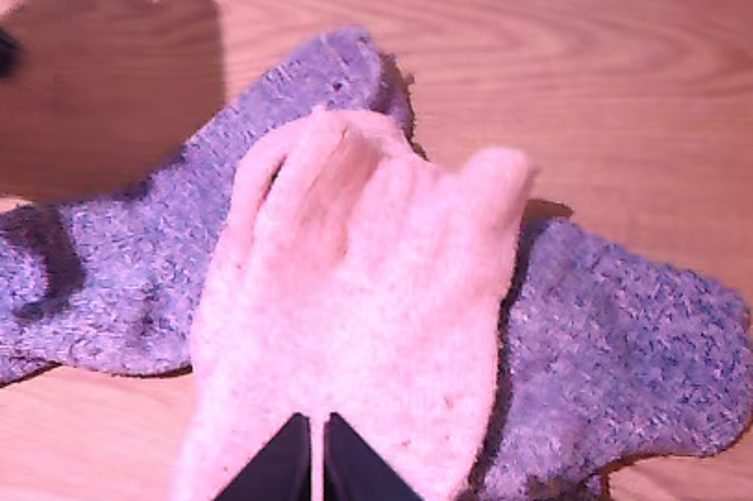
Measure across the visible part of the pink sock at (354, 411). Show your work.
Actual span ≈ 9.8 cm
Edges: (195, 368), (481, 446)
Span in the image = sqrt((481 - 195)^2 + (446 - 368)^2) = 296 px
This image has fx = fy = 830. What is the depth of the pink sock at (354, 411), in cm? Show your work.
Depth = focal length * actual span / span in the image = 830 * 9.8 / 296 = 27.5 cm
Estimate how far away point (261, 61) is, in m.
0.39
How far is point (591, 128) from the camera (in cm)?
35.2
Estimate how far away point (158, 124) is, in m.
0.38
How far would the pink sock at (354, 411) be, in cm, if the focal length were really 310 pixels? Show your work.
Depth = focal length * actual span / span in the image = 310 * 9.8 / 296 = 10.3 cm
